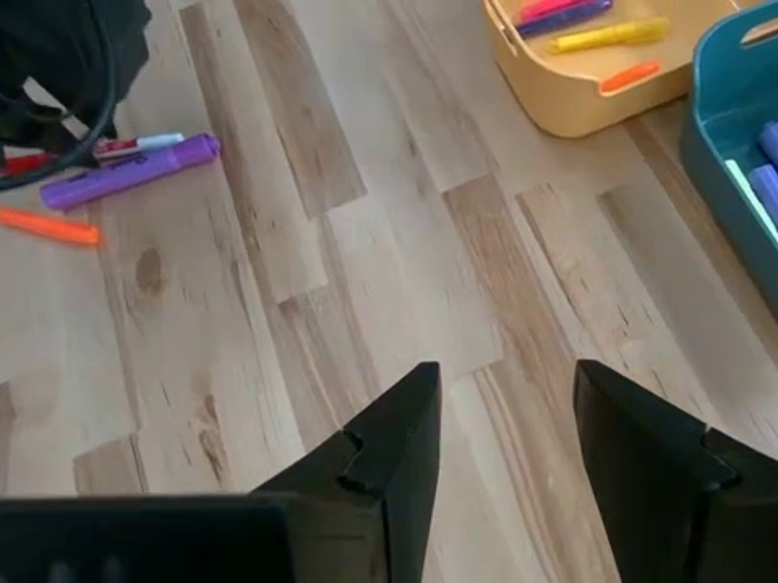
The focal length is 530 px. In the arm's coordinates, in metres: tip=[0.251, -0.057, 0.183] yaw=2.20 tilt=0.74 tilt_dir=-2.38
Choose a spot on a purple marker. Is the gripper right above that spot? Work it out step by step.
Purple marker: pixel (91, 185)
Where the gripper would land: (522, 454)
Error right in the picture ≈ -0.285 m
Error up in the picture ≈ 0.176 m
Picture right, in the arm's axes = (cos(yaw), sin(yaw)) = (cos(2.20), sin(2.20)) = (-0.589, 0.808)
Picture up, in the arm's axes = (-sin(yaw), cos(yaw)) = (-0.808, -0.589)
Move = error right × picture right + error up × picture up = -0.285 × (-0.589, 0.808) + 0.176 × (-0.808, -0.589) = (0.026, -0.334) m
New position = tip + move = (0.251, -0.057) + (0.026, -0.334) = (0.277, -0.391) m
Distance to move = √(0.026² + (-0.334)²) = 0.335 m
Lined up (within 0.02 m)? 0.335 ≥ 0.02, so no
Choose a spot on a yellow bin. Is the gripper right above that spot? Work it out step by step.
Yellow bin: pixel (553, 80)
Where the gripper would land: (522, 454)
Error right in the picture ≈ 0.026 m
Error up in the picture ≈ 0.192 m
Picture right, in the arm's axes = (cos(yaw), sin(yaw)) = (cos(2.20), sin(2.20)) = (-0.589, 0.808)
Picture up, in the arm's axes = (-sin(yaw), cos(yaw)) = (-0.808, -0.589)
Move = error right × picture right + error up × picture up = 0.026 × (-0.589, 0.808) + 0.192 × (-0.808, -0.589) = (-0.170, -0.092) m
New position = tip + move = (0.251, -0.057) + (-0.170, -0.092) = (0.081, -0.149) m
Distance to move = √((-0.170)² + (-0.092)²) = 0.193 m
Lined up (within 0.02 m)? 0.193 ≥ 0.02, so no
